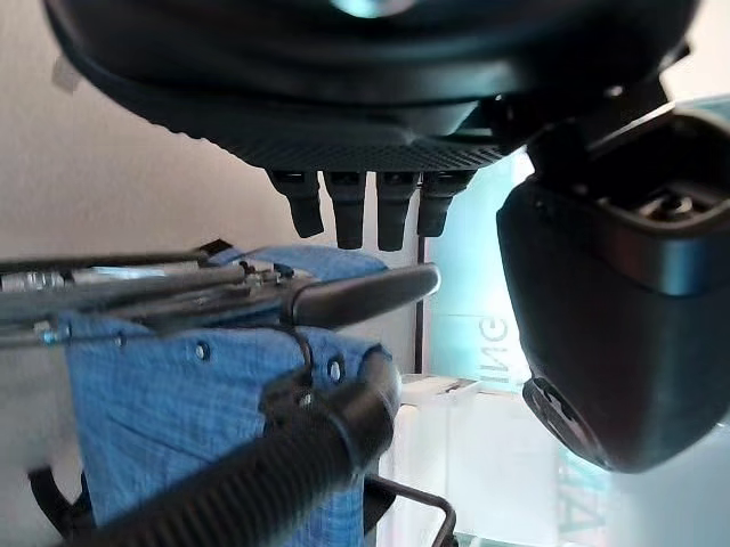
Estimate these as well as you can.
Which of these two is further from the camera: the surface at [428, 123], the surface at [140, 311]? The surface at [140, 311]
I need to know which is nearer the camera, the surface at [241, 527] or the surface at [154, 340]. The surface at [241, 527]
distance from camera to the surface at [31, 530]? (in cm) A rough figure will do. 58 centimeters
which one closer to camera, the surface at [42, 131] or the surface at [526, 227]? The surface at [526, 227]
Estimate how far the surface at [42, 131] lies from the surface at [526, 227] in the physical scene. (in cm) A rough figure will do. 87 centimeters
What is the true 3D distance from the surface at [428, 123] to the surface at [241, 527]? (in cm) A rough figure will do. 8 centimeters
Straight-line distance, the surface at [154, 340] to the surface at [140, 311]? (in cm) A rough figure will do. 2 centimeters
